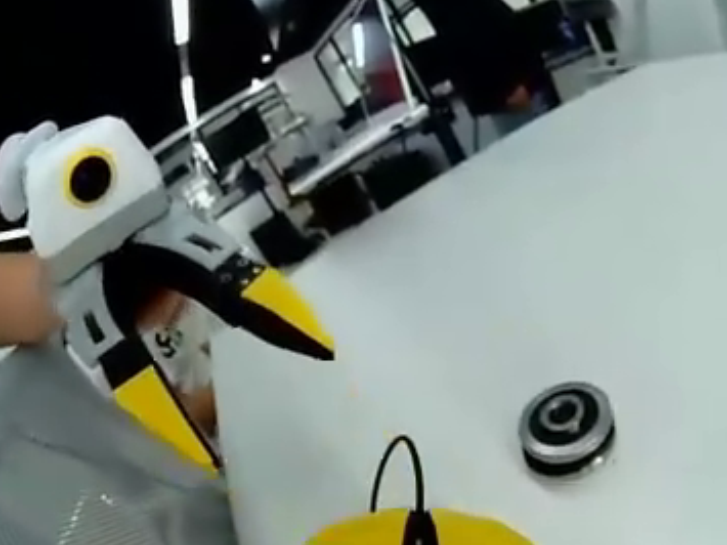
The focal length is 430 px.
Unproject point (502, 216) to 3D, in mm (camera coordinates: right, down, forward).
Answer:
(141, -58, 423)

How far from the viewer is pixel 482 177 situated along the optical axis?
1.896 feet

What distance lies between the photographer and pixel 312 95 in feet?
15.09

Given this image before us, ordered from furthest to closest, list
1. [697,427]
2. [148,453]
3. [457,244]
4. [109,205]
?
[457,244] → [148,453] → [109,205] → [697,427]

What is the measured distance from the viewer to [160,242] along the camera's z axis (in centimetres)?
20.5

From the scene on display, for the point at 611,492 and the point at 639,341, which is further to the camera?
the point at 639,341

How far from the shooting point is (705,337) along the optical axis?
0.543 feet

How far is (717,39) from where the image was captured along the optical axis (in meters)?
1.28

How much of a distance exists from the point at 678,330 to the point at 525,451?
0.348 ft

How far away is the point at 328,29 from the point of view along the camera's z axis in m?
4.40

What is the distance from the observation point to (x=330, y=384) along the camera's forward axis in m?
0.32

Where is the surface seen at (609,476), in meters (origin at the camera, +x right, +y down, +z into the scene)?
(0.097, 0.083, 0.141)

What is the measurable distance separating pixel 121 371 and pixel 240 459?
160mm

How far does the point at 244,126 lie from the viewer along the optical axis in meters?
3.12

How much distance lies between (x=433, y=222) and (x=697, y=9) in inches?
79.26

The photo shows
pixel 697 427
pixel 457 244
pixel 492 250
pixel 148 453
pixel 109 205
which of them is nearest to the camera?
pixel 697 427

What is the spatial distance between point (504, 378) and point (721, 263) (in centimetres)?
15.6

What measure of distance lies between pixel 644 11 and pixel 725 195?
6.966 feet

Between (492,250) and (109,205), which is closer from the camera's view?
(109,205)

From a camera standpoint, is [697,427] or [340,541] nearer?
[340,541]

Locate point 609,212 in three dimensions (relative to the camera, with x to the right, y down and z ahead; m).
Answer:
(0.205, -0.053, 0.321)

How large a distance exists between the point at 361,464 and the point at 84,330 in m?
0.16

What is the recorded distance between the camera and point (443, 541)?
0.08m
